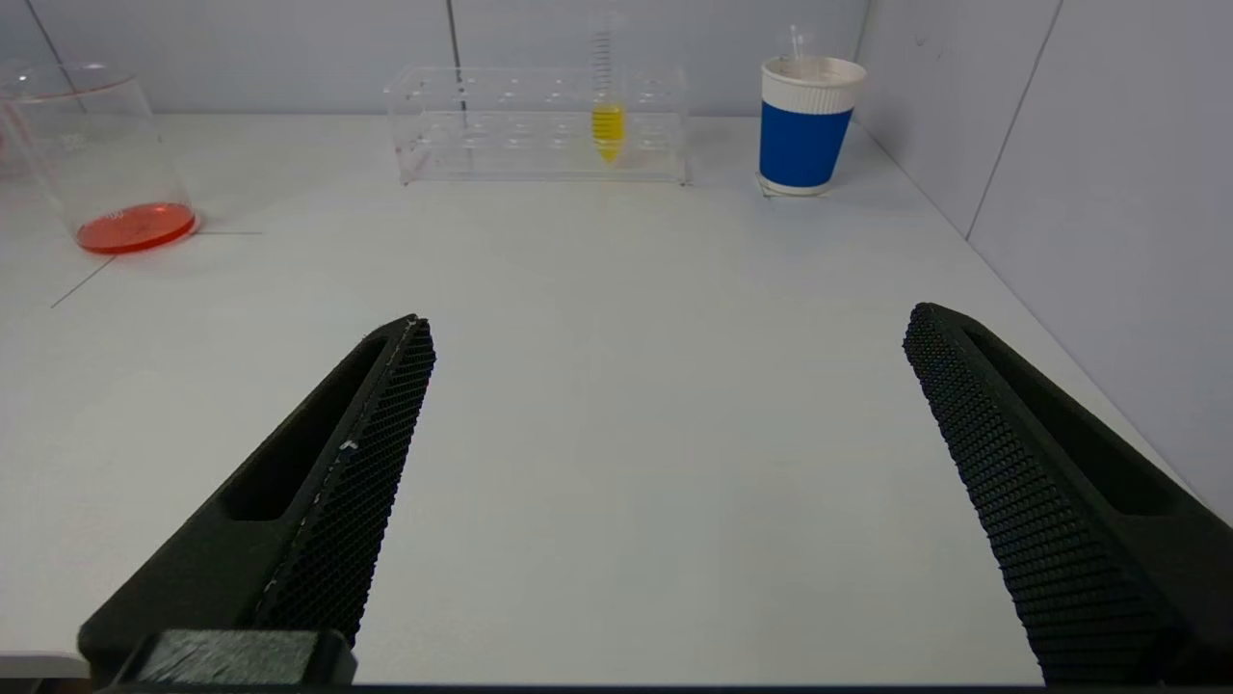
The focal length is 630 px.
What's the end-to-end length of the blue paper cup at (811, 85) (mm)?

about 109 mm

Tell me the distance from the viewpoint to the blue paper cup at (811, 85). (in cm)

about 44.1 cm

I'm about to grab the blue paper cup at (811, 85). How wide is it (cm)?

about 6.2 cm

